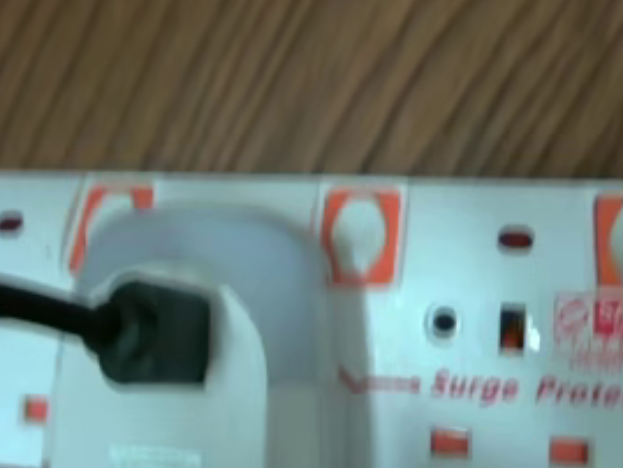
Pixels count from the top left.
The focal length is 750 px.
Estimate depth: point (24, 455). 16.4 cm
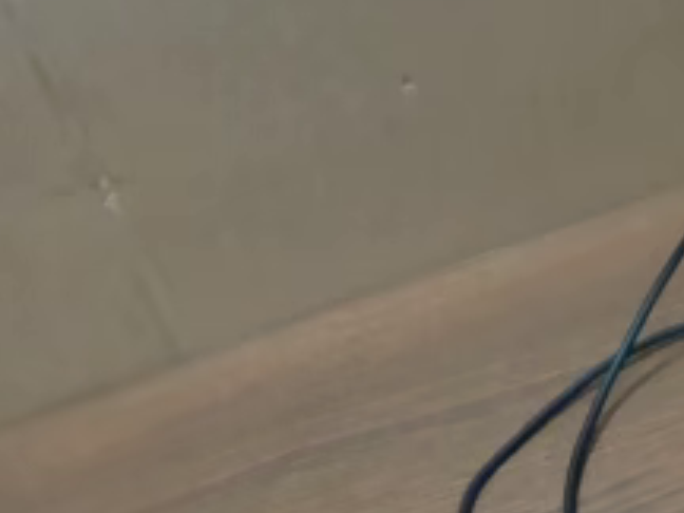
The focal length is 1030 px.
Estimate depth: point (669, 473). 38.6 cm
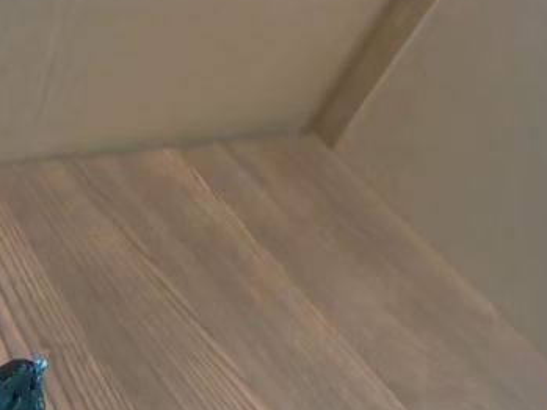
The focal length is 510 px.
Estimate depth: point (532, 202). 83.4 cm
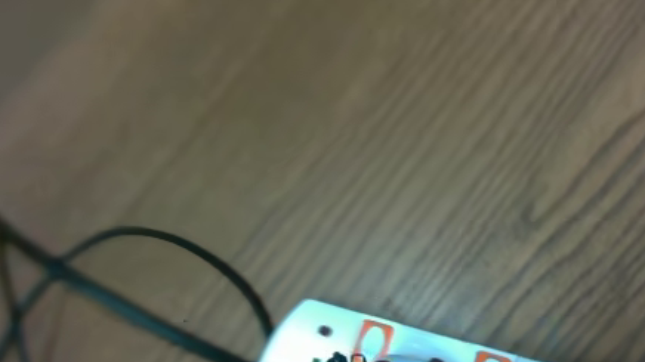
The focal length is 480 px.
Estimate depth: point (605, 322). 20.7 cm
